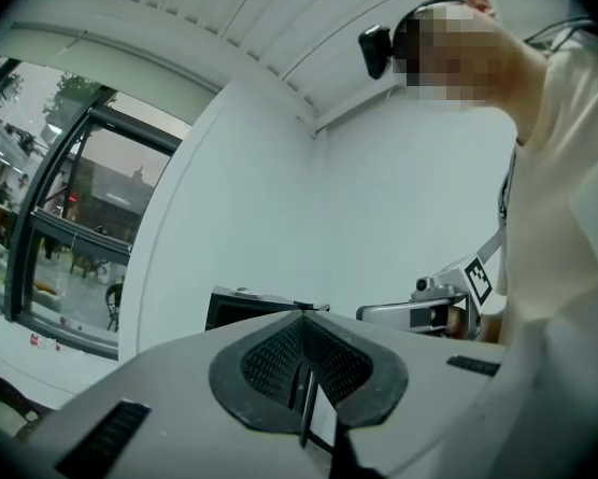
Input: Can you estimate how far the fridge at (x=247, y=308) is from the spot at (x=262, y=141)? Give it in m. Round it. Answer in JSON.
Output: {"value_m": 1.18}
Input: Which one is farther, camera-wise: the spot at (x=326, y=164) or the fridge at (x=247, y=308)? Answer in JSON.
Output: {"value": "spot at (x=326, y=164)"}
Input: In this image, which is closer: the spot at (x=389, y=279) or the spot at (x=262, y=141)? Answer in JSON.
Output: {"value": "spot at (x=389, y=279)"}
